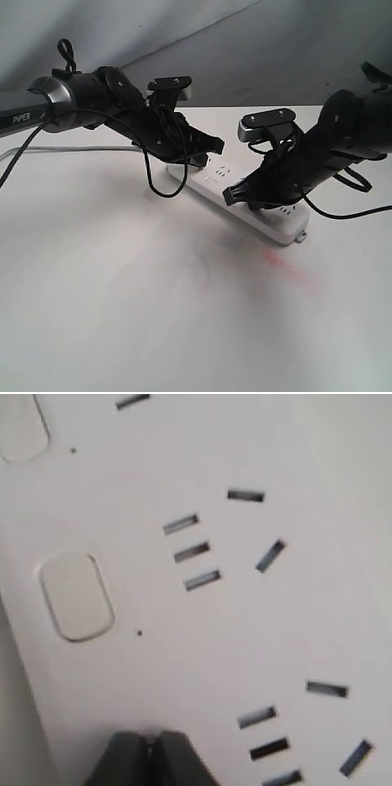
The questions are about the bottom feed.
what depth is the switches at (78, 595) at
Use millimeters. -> 137 millimeters.
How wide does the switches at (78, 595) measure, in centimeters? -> 1.3 centimeters.
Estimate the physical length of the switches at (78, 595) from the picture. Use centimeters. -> 1.9 centimeters.
